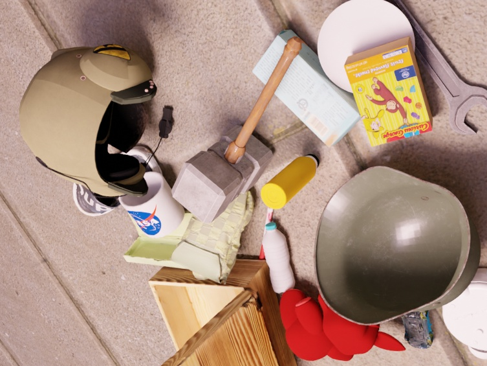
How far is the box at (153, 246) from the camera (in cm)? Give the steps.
Endpoints: (125, 260), (191, 214)
Physical size ≈ 16.0 cm
Size in the image = √((191 - 125)² + (260 - 214)²) = 80 px
Focal length ≈ 590 px
Distance from the camera = focal length × physical size / size in the image = 590 × 16.0 / 80 = 118.0 cm
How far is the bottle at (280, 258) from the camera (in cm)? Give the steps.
Endpoints: (269, 222), (285, 291)
Physical size ≈ 13.1 cm
Size in the image = √((285 - 269)² + (291 - 222)²) = 71 px
Distance from the camera = focal length × physical size / size in the image = 590 × 13.1 / 71 = 108.9 cm
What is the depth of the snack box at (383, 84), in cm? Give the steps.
Endpoints: (375, 47), (403, 138)
Physical size ≈ 13.4 cm
Size in the image = √((403 - 375)² + (138 - 47)²) = 95 px
Distance from the camera = focal length × physical size / size in the image = 590 × 13.4 / 95 = 83.2 cm
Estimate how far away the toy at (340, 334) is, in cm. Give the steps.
Endpoints: (286, 291), (403, 350)
Physical size ≈ 23.3 cm
Size in the image = √((403 - 286)² + (350 - 291)²) = 131 px
Distance from the camera = focal length × physical size / size in the image = 590 × 23.3 / 131 = 104.9 cm
